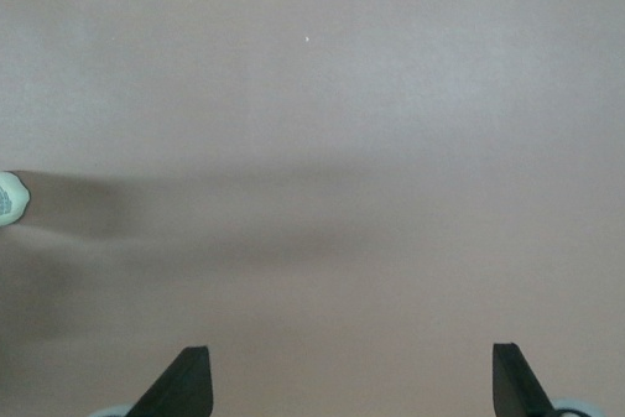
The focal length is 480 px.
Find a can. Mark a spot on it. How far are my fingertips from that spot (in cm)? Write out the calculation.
Where the fingertips would meet: at (352, 353), depth ~ 16.4 cm
Can: at (4, 199), depth ~ 57.6 cm
Ahead = object depth - fingertip depth = 57.6 - 16.4 = 41.2 cm
Right of the fingertips ~ -45.1 cm
Down from the fingertips ~ -3.4 cm
Distance = sqrt(ahead**2 + right**2 + down**2) = sqrt(41.2**2 + (-45.1)**2 + (-3.4)**2) = 61.2 cm
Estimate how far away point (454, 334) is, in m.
0.684
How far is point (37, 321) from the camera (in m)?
0.653
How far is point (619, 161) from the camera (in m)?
0.664
